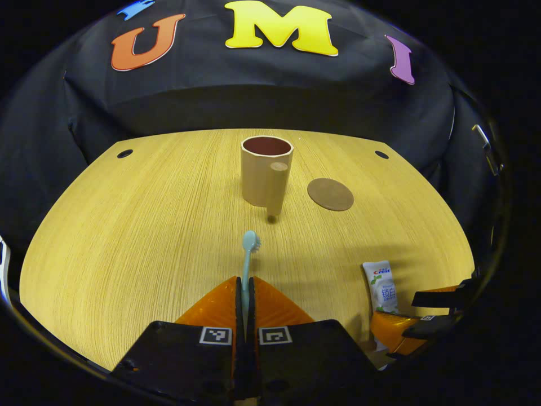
Judging by eye, the spot at pixel (246, 200) is 27.7cm from the camera.
From where the picture was taken, the spot at pixel (346, 213) is about 28.0cm away.
In camera coordinates, the spot at pixel (313, 211) has a depth of 27.5cm.
